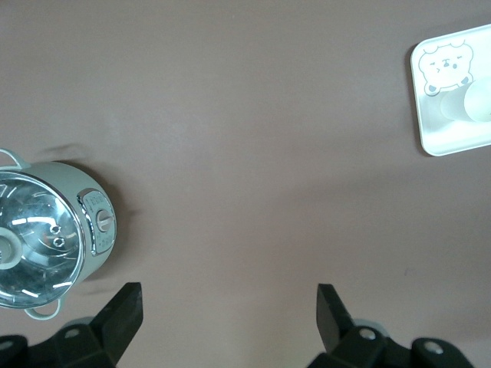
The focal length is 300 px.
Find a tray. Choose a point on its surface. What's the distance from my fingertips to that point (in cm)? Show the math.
Where the fingertips would meet: at (229, 299), depth ≈ 16.4 cm
Tray: at (449, 134), depth ≈ 58.2 cm
Ahead = object depth - fingertip depth = 58.2 - 16.4 = 41.8 cm
Right of the fingertips ≈ 40.8 cm
Down from the fingertips ≈ -16.7 cm
Straight-line distance = √(ahead² + right² + down²) = √(41.8² + 40.8² + (-16.7)²) = 60.8 cm
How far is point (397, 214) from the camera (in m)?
0.614
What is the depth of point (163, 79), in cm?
57.7
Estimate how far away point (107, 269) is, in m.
0.642
